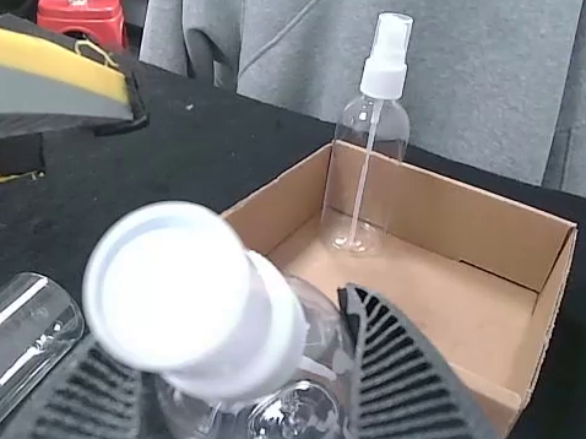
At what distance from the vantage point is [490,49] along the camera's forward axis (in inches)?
22.24

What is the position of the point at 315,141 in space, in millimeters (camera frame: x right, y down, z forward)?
(19, -64, 458)

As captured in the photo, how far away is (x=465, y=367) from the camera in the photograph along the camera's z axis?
28.5cm

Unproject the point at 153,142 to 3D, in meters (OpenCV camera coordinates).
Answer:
(-0.110, -0.060, 0.433)

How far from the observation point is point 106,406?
0.10 m

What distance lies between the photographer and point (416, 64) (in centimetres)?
59.1

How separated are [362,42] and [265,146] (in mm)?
212

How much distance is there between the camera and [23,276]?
0.788 feet

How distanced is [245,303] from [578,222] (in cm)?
37.7

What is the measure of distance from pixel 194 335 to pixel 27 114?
2.73 inches

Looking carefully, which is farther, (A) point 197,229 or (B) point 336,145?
(B) point 336,145

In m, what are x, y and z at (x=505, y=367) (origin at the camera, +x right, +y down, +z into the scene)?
(0.108, 0.075, 0.289)

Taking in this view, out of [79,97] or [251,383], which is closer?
[251,383]

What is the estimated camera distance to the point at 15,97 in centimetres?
11.1

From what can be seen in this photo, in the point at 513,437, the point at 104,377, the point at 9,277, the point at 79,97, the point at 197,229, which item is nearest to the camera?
the point at 197,229

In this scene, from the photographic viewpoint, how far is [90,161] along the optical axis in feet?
1.32

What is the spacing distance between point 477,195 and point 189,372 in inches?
10.89

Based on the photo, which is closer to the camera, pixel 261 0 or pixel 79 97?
pixel 79 97

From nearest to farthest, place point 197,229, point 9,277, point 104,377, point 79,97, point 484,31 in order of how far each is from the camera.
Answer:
point 197,229, point 104,377, point 79,97, point 9,277, point 484,31

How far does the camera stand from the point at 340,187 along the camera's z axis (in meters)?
0.33

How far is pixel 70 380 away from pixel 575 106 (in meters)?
0.61

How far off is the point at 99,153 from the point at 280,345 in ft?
1.17

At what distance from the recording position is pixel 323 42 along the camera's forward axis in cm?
59.5
